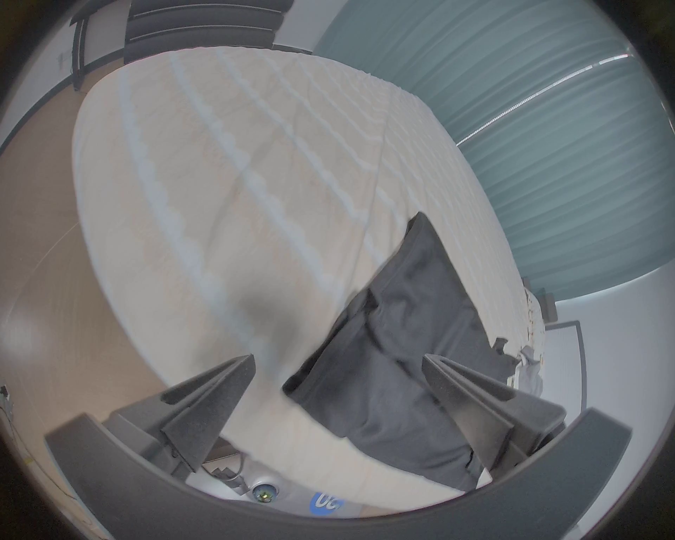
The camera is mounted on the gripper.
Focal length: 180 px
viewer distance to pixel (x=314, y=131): 8 inches
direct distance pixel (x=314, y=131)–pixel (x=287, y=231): 6 inches
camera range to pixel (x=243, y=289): 5 inches
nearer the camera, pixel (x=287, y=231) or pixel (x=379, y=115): Pixel (x=287, y=231)
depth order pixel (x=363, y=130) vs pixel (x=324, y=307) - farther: Pixel (x=363, y=130)
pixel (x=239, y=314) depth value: 5 inches
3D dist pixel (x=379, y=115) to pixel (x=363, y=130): 5 inches
